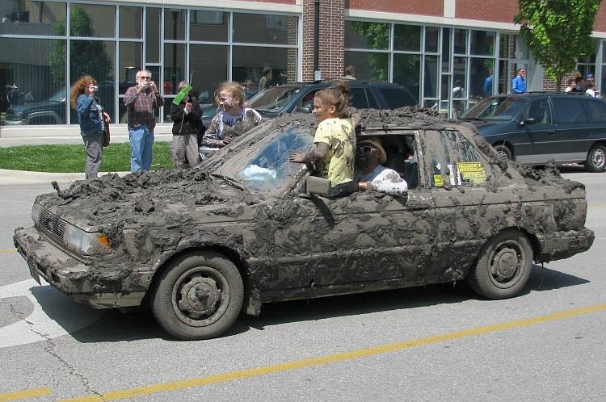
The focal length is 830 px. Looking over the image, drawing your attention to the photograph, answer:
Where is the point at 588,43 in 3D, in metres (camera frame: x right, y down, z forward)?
(8.20, -4.53, 23.81)

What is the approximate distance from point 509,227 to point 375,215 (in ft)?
4.32

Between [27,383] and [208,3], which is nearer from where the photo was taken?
[27,383]

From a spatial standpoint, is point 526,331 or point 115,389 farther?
point 526,331

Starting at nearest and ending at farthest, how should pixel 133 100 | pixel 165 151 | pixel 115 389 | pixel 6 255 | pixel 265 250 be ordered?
pixel 115 389 → pixel 265 250 → pixel 6 255 → pixel 133 100 → pixel 165 151

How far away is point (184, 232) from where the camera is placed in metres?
5.64

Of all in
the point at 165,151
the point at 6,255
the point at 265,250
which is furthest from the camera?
the point at 165,151

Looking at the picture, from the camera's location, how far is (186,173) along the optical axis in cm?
682

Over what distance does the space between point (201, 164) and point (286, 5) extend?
17517 millimetres

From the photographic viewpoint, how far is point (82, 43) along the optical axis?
21.2 meters

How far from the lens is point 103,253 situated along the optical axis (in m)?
5.49

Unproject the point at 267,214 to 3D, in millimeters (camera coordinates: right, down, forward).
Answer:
(-251, 95, 5934)

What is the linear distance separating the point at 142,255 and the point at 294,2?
19390 millimetres

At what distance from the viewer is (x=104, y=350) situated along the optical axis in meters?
5.63

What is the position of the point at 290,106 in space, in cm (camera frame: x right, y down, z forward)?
(-23, -177, 1545)

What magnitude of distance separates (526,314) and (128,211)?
10.9 feet

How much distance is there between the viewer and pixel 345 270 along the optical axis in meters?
6.29

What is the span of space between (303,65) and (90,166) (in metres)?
12.0

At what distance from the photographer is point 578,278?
811 cm

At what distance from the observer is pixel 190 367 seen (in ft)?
17.4

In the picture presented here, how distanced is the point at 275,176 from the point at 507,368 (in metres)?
2.18

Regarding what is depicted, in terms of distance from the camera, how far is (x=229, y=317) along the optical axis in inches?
232
